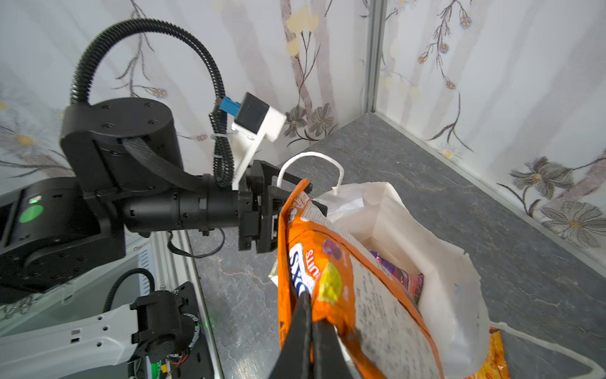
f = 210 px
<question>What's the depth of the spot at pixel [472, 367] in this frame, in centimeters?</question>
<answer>18.7 centimeters</answer>
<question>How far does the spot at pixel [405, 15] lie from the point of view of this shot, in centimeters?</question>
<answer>55.0 centimeters</answer>
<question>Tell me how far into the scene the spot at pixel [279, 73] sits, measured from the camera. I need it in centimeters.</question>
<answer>56.5 centimeters</answer>
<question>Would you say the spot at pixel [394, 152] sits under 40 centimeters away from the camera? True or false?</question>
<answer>false</answer>
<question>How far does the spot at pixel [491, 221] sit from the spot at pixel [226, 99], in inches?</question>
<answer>23.8 inches</answer>
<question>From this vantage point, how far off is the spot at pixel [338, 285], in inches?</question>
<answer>3.4 inches</answer>
